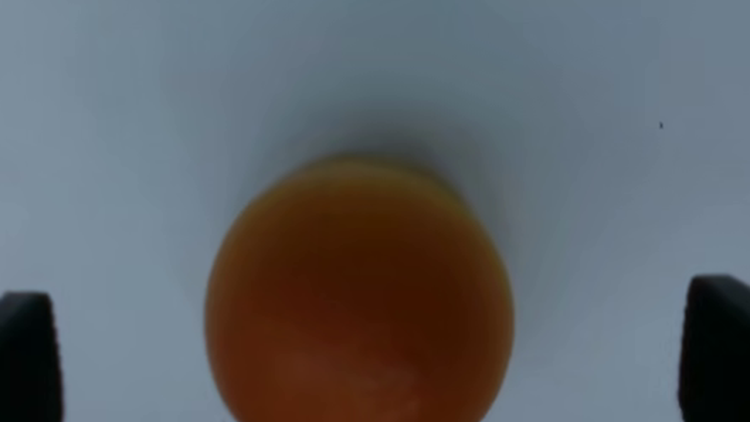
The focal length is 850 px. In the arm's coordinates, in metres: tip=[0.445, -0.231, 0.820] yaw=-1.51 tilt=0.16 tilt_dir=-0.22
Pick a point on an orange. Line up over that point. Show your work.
Orange: pixel (359, 296)
Spot straight below the gripper: (345, 168)
Error right in the image ~ 0.001 m
Error up in the image ~ -0.017 m
Image right, in the arm's axes = (cos(yaw), sin(yaw)) = (cos(-1.51), sin(-1.51)) = (0.061, -0.998)
Image up, in the arm's axes = (-sin(yaw), cos(yaw)) = (0.998, 0.061)
Move = error right * image right + error up * image up = 0.001 * (0.061, -0.998) + (-0.017) * (0.998, 0.061) = (-0.017, -0.002) m
Target = tip + move = (0.445, -0.231) + (-0.017, -0.002) = (0.428, -0.233) m
Distance to move = sqrt((-0.017)**2 + (-0.002)**2) = 0.017 m
Lined up before the move (within 0.02 m)? 0.017 < 0.02, so yes
